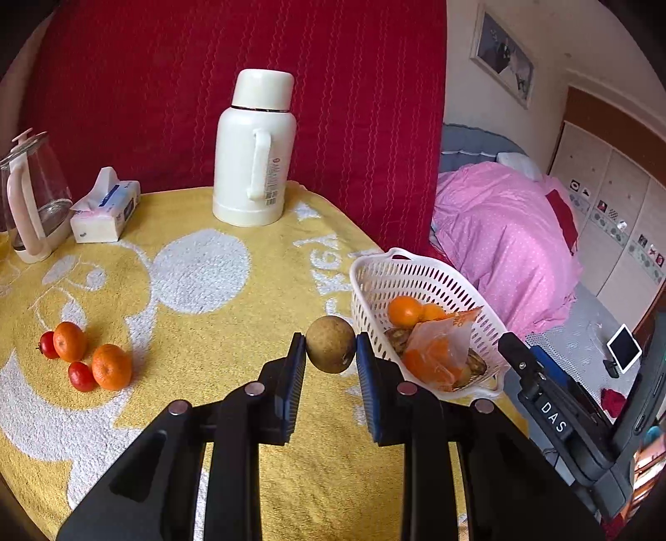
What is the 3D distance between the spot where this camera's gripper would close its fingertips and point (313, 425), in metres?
0.105

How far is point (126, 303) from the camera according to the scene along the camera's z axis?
8.58 inches

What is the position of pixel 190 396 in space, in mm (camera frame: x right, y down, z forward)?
(-117, 103, 174)

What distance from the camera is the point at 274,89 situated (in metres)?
0.282

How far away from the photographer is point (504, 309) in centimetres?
85.7

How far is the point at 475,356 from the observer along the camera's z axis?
224mm

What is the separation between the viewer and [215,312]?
249 mm

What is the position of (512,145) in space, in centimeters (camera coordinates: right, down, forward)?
(151.1, -107.5, 152.3)

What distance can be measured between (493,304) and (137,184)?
3.891 ft

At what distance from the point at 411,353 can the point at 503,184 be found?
1357mm

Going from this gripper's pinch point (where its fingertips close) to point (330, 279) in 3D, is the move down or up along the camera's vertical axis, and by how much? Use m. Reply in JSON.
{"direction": "up", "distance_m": 0.029}

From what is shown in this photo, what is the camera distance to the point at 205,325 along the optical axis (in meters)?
0.233

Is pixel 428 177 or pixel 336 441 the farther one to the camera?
pixel 428 177

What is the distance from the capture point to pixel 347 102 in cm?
75.5

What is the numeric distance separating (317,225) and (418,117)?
0.834 metres

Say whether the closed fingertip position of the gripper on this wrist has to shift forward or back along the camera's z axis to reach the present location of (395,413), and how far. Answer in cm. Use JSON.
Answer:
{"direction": "back", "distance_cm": 6.2}

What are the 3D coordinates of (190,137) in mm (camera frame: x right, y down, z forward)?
(-413, -405, 599)

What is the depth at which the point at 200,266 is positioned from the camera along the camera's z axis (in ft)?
0.946

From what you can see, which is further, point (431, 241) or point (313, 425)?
point (431, 241)

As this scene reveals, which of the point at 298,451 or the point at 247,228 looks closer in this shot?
the point at 298,451

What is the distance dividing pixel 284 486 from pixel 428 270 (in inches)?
10.88

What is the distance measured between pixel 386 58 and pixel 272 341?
1064 mm

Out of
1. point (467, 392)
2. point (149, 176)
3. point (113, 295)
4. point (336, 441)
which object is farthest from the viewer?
point (149, 176)

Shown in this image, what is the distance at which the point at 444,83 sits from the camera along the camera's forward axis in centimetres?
86.5

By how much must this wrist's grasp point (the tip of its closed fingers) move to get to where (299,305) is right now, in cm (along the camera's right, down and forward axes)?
(-3.4, 0.0, 15.5)

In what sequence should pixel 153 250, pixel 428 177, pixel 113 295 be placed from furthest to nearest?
pixel 428 177 > pixel 153 250 > pixel 113 295

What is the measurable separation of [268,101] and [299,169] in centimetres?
51.7
